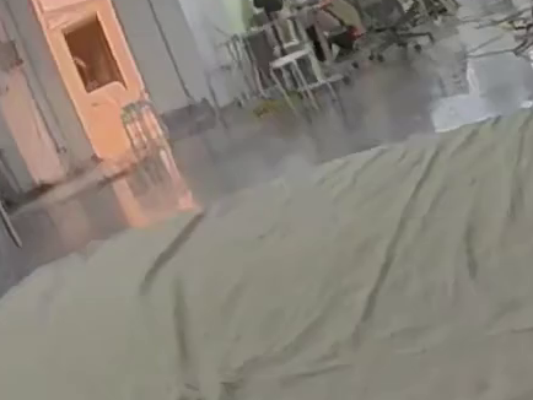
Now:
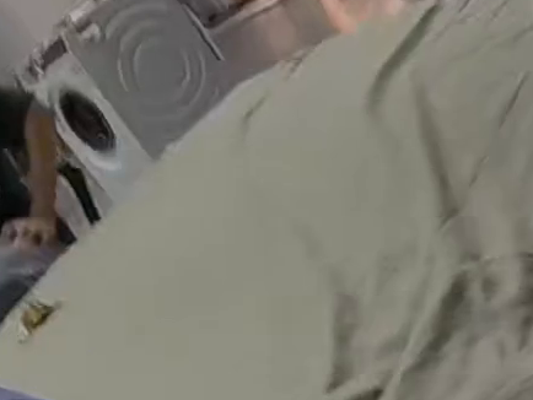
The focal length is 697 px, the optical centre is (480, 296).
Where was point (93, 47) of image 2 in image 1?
out of view
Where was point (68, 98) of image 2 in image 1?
out of view
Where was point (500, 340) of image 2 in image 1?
out of view
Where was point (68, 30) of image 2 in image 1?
out of view
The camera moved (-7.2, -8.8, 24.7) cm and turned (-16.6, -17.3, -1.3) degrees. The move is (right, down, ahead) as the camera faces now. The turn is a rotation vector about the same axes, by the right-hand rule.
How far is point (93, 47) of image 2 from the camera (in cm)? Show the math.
Same point in image 1: out of view, so can't triangulate
Depth ≈ 232.4 cm
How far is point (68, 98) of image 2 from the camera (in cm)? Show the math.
Same point in image 1: out of view, so can't triangulate
Depth ≈ 249.9 cm
